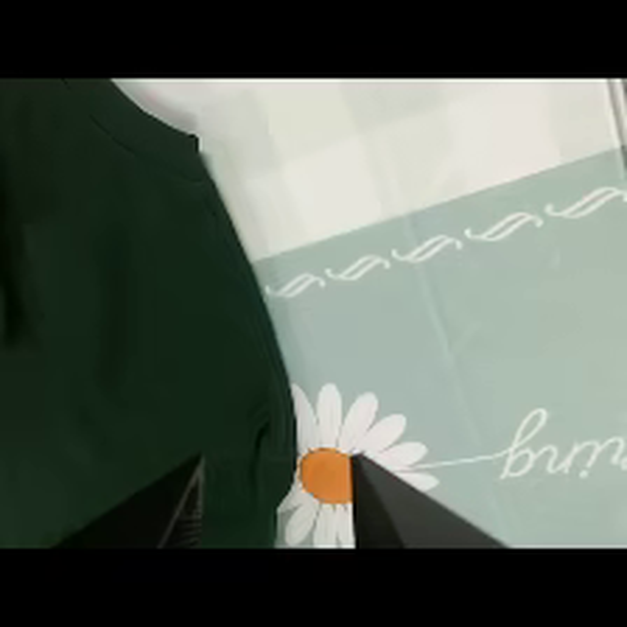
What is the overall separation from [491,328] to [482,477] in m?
0.09

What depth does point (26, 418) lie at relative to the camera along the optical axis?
1.307 ft

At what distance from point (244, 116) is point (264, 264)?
0.08 meters

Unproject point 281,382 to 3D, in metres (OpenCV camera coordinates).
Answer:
(0.005, 0.019, 0.362)

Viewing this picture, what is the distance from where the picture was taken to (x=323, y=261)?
344mm

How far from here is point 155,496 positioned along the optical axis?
15.8cm

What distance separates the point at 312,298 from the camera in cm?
35.5

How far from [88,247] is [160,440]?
119 millimetres

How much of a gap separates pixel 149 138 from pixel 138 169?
17 mm

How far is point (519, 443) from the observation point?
1.148ft

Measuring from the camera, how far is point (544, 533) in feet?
1.20

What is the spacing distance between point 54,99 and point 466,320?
24.3cm

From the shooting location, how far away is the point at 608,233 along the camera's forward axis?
29.7cm

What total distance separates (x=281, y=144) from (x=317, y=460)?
183mm

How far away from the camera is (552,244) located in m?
0.31

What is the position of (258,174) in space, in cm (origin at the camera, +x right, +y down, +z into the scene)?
(-0.7, -9.1, 33.6)

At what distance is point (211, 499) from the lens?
1.267 ft

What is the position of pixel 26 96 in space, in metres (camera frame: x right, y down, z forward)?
(-0.129, -0.132, 0.338)
